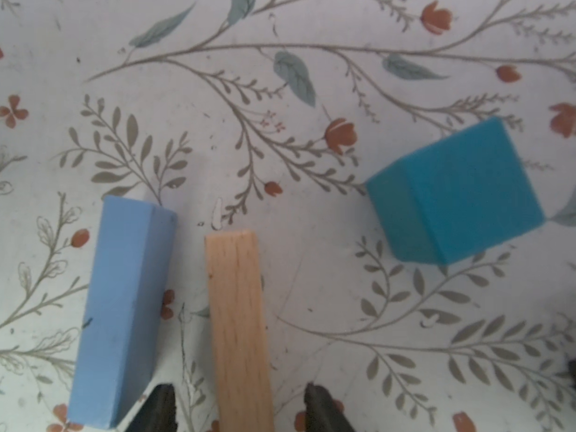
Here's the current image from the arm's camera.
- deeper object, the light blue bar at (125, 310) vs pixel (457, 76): pixel (457, 76)
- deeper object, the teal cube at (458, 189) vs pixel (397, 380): pixel (397, 380)
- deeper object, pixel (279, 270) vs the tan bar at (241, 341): pixel (279, 270)
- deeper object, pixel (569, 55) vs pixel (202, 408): pixel (569, 55)
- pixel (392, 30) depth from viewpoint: 4.9 in
